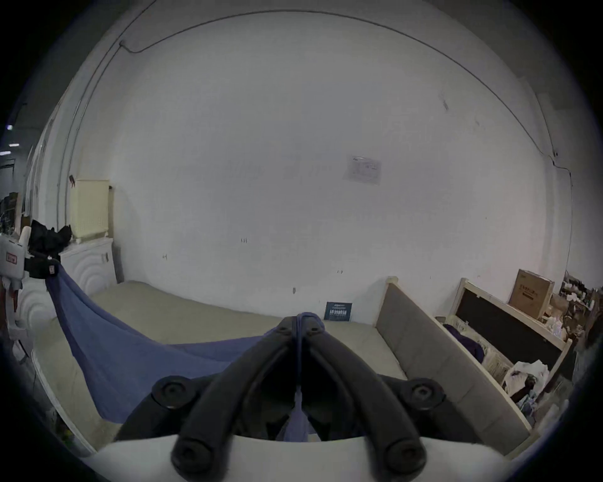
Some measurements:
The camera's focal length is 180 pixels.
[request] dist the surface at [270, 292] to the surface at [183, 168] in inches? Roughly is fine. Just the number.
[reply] 40
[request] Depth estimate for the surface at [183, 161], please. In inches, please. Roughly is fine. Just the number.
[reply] 38
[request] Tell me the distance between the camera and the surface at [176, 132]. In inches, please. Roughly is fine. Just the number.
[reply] 36
